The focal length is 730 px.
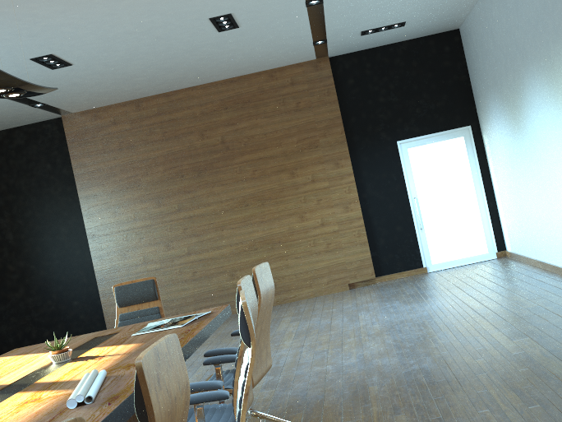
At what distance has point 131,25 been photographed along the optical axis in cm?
783

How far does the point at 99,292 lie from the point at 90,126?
8.83 feet

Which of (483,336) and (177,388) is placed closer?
(177,388)

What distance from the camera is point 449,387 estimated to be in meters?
4.98

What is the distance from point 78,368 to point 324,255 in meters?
7.65

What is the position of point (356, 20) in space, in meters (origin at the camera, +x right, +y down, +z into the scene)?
(1.00, -2.52, 9.59)

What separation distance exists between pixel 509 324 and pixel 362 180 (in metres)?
5.39

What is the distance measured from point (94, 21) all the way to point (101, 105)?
4.46 meters

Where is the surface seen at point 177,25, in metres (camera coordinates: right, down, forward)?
(-1.15, -2.07, 8.17)

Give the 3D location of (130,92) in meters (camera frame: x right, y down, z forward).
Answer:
(-2.30, -1.81, 11.25)

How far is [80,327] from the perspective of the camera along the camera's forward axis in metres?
12.1

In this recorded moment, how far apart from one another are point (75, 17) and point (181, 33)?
5.17ft

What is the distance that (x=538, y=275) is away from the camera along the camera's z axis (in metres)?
8.88

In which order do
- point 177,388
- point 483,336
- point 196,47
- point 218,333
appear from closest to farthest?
1. point 177,388
2. point 483,336
3. point 196,47
4. point 218,333

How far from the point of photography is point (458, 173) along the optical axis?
11547 mm

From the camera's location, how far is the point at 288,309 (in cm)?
1084

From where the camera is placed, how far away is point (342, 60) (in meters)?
11.7

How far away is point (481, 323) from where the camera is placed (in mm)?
6841

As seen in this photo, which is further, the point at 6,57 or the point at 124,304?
the point at 6,57

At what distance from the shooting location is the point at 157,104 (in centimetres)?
1181

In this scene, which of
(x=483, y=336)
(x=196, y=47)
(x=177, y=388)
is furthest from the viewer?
(x=196, y=47)

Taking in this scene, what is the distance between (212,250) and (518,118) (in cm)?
522

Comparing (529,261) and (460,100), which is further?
(460,100)
